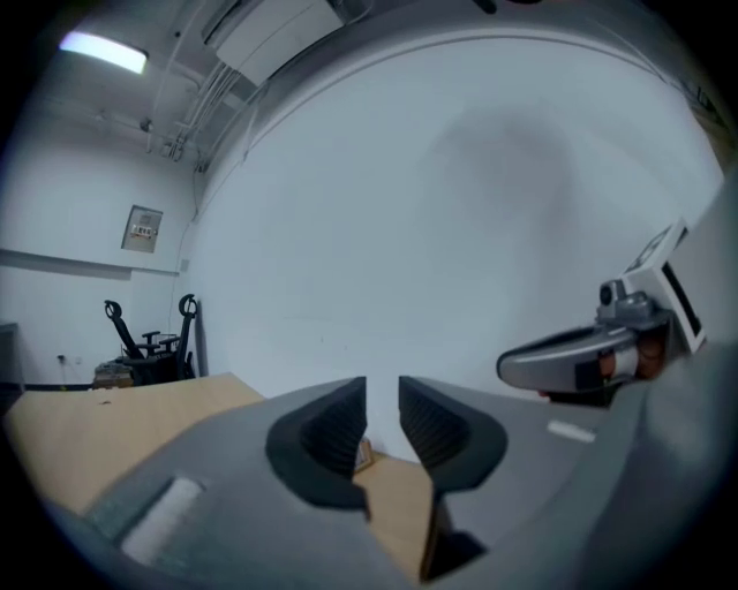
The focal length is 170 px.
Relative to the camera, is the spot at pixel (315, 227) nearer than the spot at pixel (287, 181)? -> Yep.
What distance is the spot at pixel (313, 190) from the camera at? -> Around 47 centimetres.
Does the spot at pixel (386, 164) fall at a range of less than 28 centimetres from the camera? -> Nope.
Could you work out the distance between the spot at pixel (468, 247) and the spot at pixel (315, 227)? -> ~38 centimetres
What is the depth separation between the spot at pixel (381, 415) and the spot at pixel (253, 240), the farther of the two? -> The gap is 30 centimetres.
